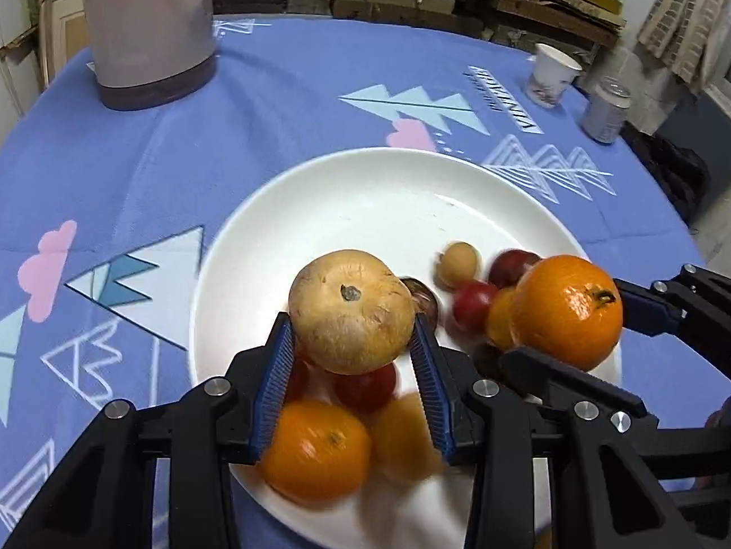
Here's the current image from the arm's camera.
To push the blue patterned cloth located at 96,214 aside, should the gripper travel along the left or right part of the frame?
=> left
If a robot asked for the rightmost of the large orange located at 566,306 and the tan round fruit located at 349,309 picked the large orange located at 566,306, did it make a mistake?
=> no
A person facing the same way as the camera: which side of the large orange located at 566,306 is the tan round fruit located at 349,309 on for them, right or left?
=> left
